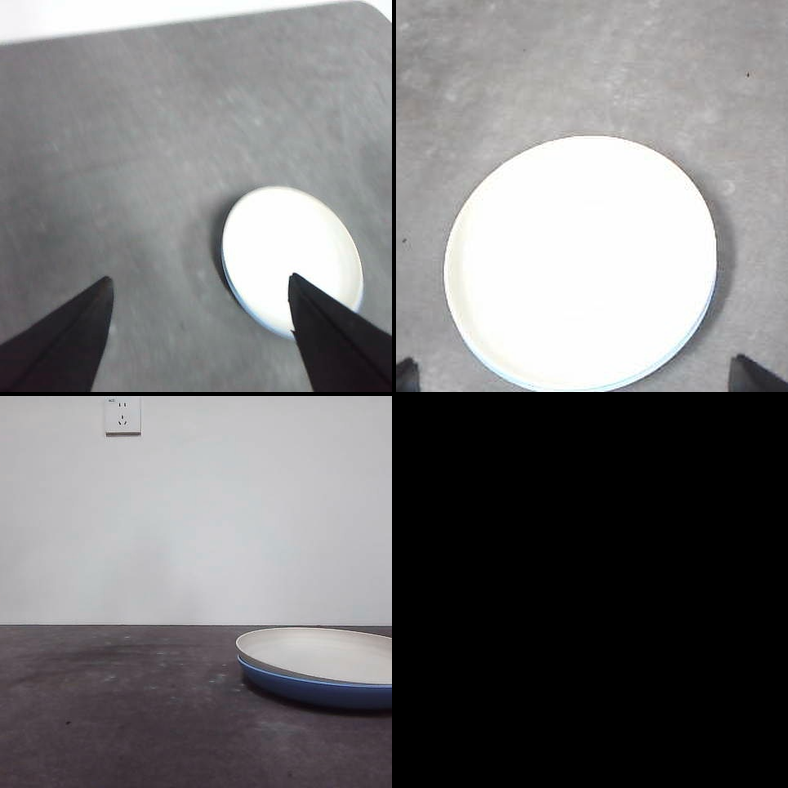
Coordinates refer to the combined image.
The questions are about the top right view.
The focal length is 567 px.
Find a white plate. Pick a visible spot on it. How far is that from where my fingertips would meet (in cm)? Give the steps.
Where the fingertips would meet: pixel (578, 375), depth ≈ 12.3 cm
White plate: pixel (579, 261), depth ≈ 44.5 cm
Forward = object depth - fingertip depth = 44.5 - 12.3 = 32.2 cm
Right of the fingertips ≈ 0.3 cm
Down from the fingertips ≈ -1.2 cm
Straight-line distance = sqrt(forward^2 + right^2 + down^2) = sqrt(32.2^2 + 0.3^2 + (-1.2)^2) = 32.2 cm
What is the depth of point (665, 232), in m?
0.44
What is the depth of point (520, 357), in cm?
40.9
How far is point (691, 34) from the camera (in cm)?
55.8
